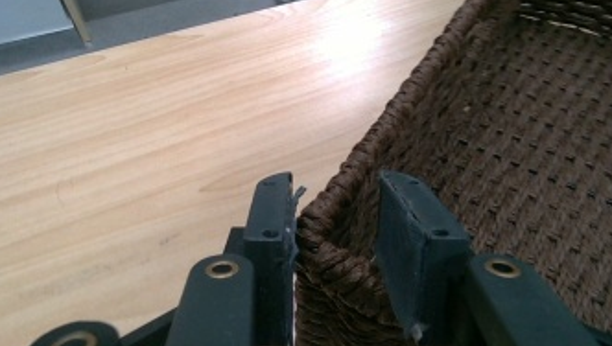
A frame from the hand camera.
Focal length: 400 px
Input: Does the spot at <253, 138> appear deeper in the image than the spot at <574, 59>? Reply YES or NO.
Output: NO.
Input: Need the closer of the spot at <435, 28> and the spot at <273, 96> to the camera.
Output: The spot at <273, 96>.
Input: Tell me the distance between the spot at <87, 238> and the spot at <574, 59>. No need to be exact.
Output: 39 cm.
Input: Tell me if the spot at <257, 133> is beyond 40 cm from the camera. Reply YES or NO.
Output: NO.
Input: From where this photo was taken, how far away is the spot at <94, 131>? No need to be exact.
Output: 28 cm.
